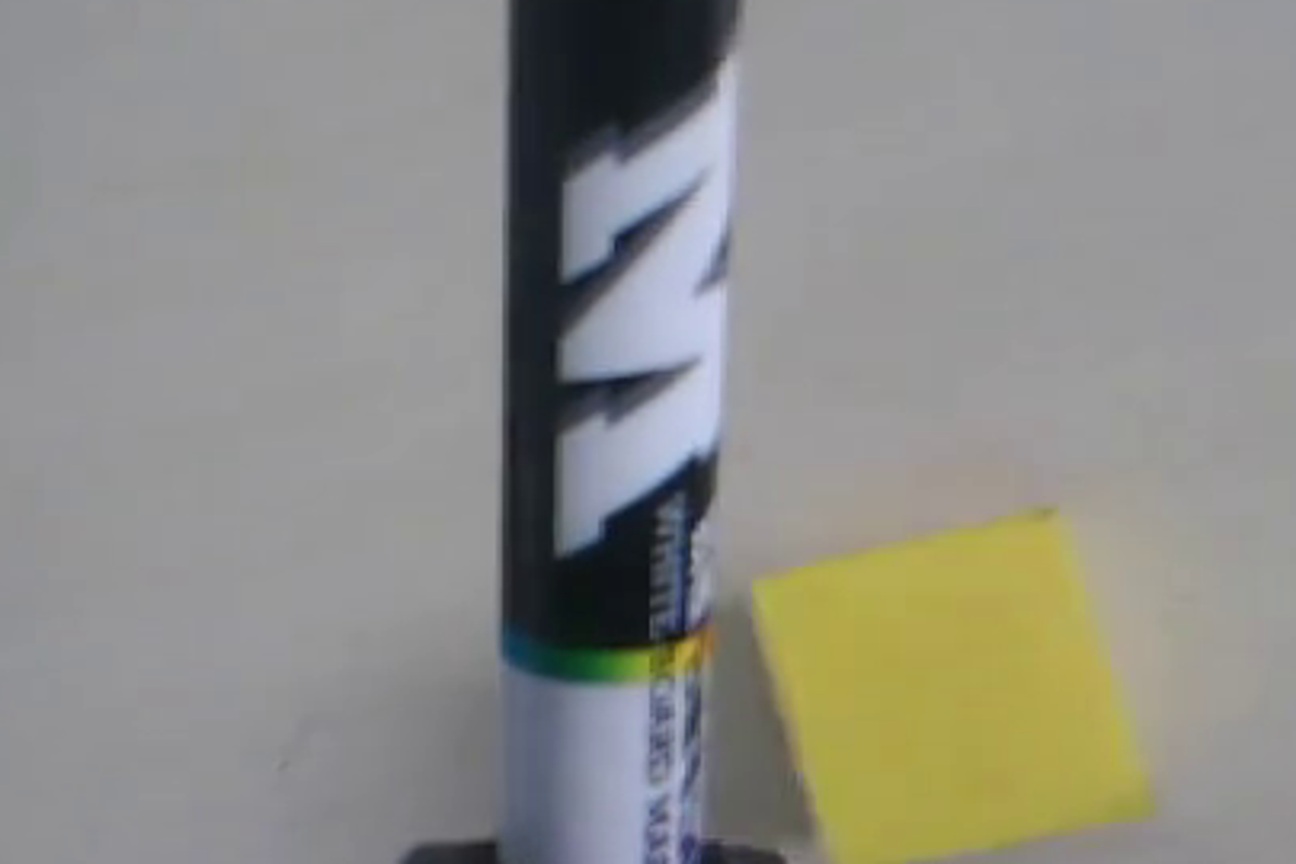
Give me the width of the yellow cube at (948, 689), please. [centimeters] Just about 6.1 centimeters.
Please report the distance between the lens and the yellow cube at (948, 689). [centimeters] It's 29.5 centimeters away.
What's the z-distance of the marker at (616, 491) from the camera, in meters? I'd say 0.090 meters.
